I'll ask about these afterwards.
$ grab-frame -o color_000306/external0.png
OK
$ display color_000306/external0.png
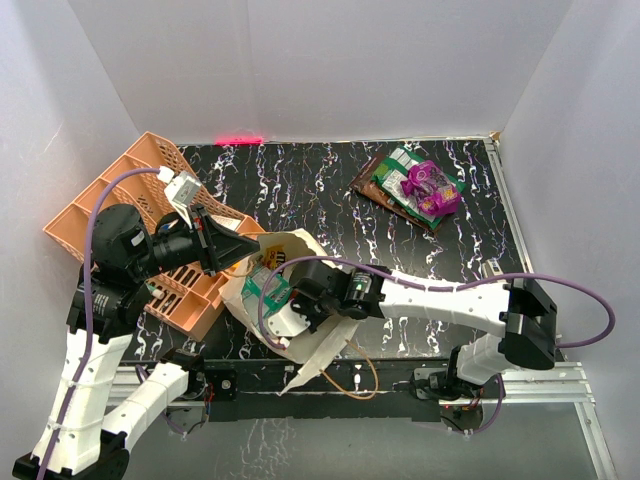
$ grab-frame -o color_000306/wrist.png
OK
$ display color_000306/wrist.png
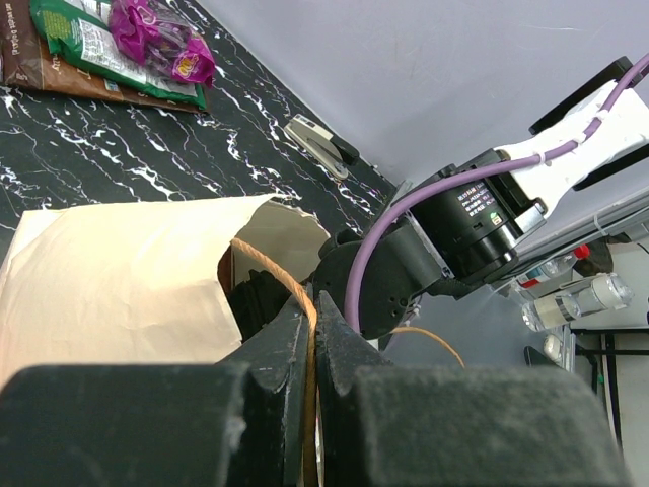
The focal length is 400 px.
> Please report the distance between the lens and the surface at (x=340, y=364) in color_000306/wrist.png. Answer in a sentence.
It's 7.9 cm away.
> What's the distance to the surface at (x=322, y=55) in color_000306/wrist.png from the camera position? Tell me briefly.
80.0 cm from the camera.
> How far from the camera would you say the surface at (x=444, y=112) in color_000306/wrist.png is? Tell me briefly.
Maybe 76.1 cm.
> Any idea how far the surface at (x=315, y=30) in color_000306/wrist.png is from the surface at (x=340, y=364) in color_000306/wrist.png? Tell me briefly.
Just about 82.9 cm.
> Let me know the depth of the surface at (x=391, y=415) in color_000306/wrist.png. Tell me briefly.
Roughly 3.1 cm from the viewpoint.
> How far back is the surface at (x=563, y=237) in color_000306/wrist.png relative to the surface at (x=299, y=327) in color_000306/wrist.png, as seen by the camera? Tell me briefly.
Roughly 68.1 cm farther from the camera.
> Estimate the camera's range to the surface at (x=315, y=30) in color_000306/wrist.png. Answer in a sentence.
I'd estimate 77.7 cm.
